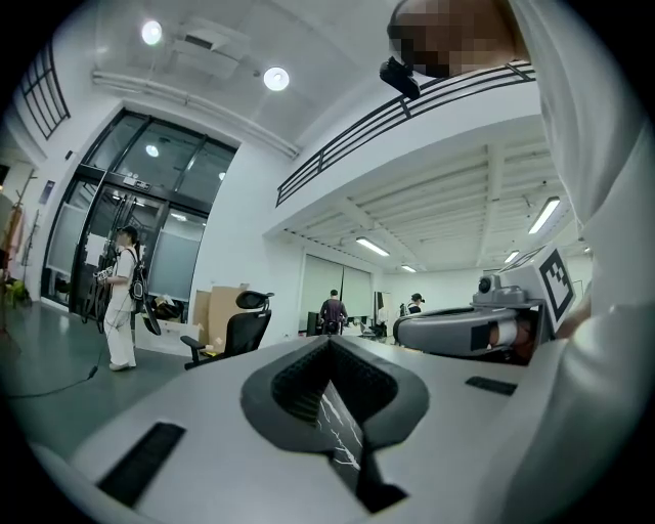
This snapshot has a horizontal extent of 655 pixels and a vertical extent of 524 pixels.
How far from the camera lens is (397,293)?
6.131 metres

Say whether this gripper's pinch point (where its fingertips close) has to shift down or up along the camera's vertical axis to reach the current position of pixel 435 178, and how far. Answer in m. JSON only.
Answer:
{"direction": "up", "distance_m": 1.083}

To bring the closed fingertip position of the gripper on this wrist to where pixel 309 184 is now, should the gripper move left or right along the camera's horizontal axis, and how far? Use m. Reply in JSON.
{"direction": "left", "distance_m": 0.260}

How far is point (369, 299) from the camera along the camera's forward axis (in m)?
5.950

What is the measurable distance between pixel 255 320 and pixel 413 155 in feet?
6.222

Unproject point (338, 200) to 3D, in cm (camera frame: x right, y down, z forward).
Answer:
(15.9, -85.4, 202.8)

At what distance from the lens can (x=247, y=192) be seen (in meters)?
3.060

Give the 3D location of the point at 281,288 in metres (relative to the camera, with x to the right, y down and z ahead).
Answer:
(-1.019, 0.587, 3.440)

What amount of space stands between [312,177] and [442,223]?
98.21 inches

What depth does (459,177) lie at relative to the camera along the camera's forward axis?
4.588 ft

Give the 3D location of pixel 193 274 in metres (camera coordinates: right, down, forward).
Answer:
(-2.361, 0.220, 2.268)

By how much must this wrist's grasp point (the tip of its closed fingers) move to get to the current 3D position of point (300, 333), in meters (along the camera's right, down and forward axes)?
(-0.672, 1.741, 3.594)

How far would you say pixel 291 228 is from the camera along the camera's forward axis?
3.550 m

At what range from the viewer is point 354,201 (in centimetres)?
226.2

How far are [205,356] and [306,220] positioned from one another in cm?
300.9

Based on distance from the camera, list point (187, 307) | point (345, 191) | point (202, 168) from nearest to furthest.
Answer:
point (345, 191) → point (187, 307) → point (202, 168)

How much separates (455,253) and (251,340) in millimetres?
5025

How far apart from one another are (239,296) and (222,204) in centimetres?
269.6

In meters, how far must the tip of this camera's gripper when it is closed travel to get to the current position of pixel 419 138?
1.650

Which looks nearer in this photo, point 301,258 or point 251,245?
point 251,245

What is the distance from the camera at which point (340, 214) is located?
8.811 ft

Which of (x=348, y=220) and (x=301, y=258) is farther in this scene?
(x=301, y=258)

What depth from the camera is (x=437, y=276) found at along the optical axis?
5.212 m

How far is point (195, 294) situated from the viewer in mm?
2238

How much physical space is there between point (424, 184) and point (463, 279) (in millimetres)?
4914

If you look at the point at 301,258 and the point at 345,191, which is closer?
the point at 345,191

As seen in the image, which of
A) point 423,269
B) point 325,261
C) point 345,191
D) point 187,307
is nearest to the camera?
point 345,191
